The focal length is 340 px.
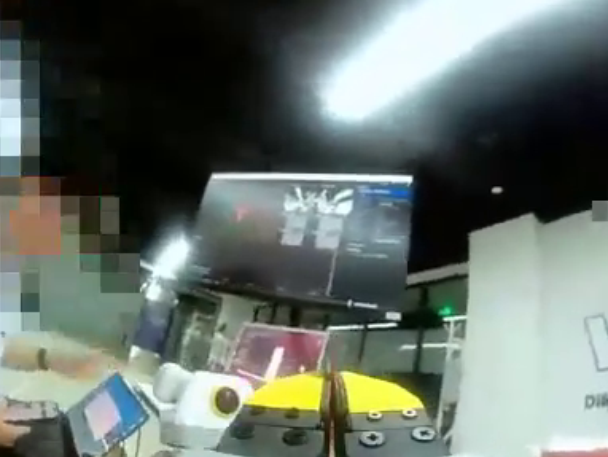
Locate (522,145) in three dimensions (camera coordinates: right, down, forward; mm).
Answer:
(1552, -582, 1981)

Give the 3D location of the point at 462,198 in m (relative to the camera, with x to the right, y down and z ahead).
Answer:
(1.362, -0.253, 2.671)

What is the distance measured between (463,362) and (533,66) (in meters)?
2.352

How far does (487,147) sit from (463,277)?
1882 mm

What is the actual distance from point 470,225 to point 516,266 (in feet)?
2.113

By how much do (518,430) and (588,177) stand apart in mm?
2054

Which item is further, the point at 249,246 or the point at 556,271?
the point at 556,271

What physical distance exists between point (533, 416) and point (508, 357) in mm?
558

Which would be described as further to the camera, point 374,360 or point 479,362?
point 374,360

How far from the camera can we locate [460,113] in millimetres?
1977

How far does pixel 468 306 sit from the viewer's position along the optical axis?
2.693 meters

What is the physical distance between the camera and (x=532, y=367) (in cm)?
196.5

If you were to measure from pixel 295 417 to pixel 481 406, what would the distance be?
286.6 cm

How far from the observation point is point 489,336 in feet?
7.849

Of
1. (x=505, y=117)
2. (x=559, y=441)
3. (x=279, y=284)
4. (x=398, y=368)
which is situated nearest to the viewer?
(x=559, y=441)

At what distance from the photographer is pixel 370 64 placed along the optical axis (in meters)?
1.627

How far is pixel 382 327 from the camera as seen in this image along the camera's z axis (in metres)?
4.210

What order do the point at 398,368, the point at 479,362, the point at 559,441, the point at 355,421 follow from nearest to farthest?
the point at 355,421
the point at 559,441
the point at 479,362
the point at 398,368

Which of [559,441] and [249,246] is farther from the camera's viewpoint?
[249,246]

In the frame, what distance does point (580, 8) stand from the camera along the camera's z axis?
1016 millimetres

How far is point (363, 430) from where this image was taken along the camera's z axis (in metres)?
0.074

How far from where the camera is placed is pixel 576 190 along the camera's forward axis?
207.8 cm

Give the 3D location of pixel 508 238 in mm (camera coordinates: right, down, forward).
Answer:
(1823, 106, 2621)
